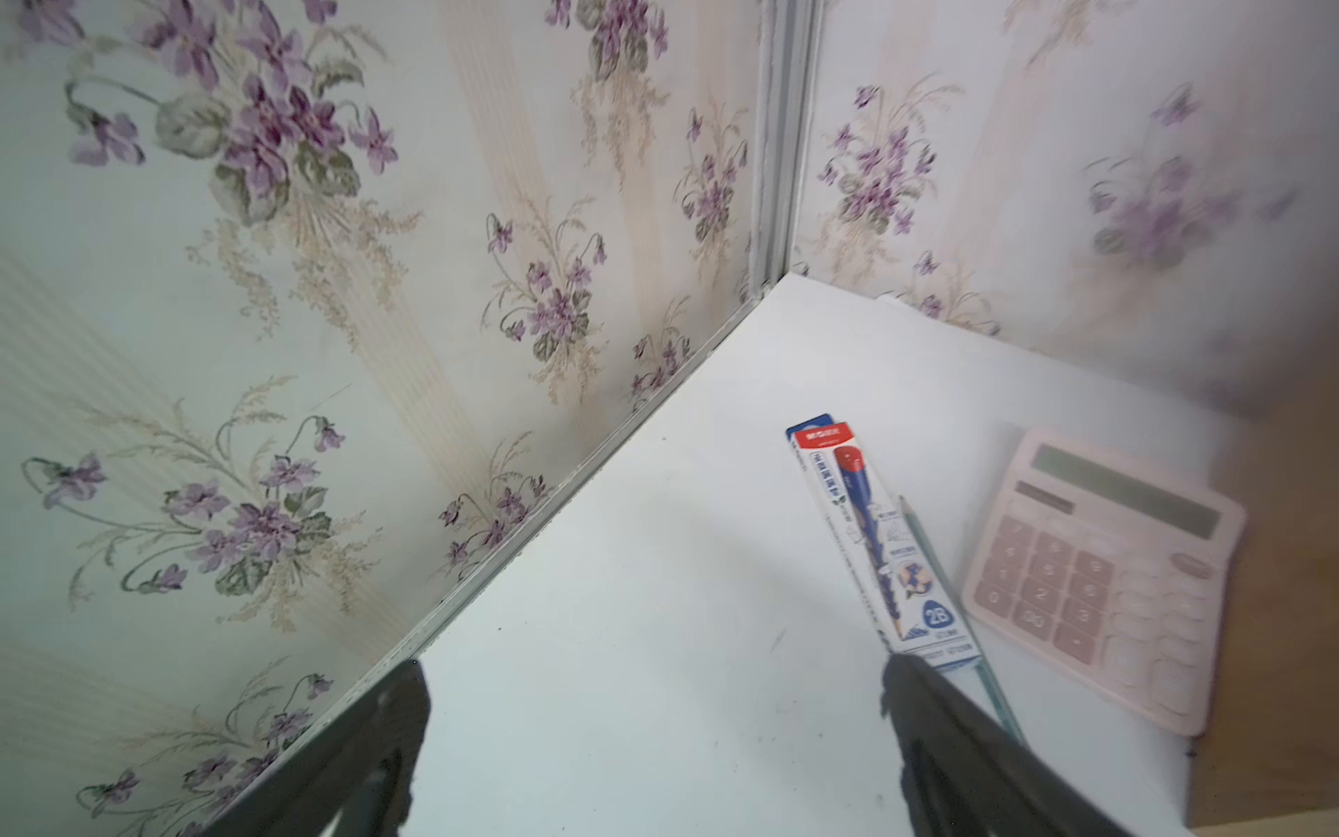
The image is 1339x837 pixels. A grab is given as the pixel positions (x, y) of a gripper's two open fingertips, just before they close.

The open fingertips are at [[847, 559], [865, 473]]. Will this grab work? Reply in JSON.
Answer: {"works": false, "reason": "too_narrow"}

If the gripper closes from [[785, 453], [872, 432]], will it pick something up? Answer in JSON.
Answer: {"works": false, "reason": "off_balance"}

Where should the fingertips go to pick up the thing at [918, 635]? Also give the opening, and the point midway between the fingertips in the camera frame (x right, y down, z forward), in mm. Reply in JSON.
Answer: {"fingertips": [[831, 553], [925, 525]], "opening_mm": 74, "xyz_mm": [158, 86, 342]}

